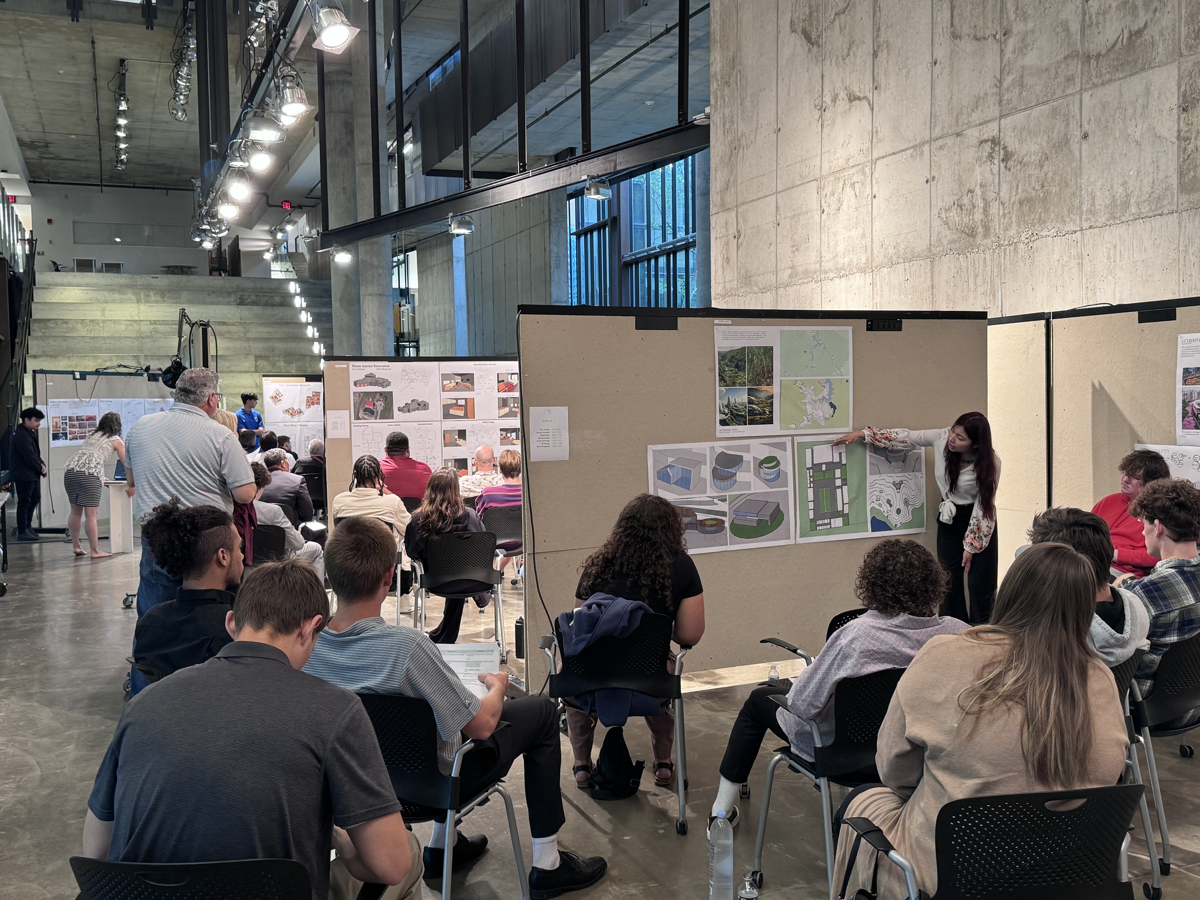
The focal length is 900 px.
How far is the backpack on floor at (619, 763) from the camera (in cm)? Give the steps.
Edge pixels: (621, 725), (595, 799)
True span ≈ 30.4 cm
Apparent span = √((621 − 595)² + (799 − 725)²) = 78 px
Distance = focal length × true span / apparent span = 900 × 30.4 / 78 = 350.8 cm
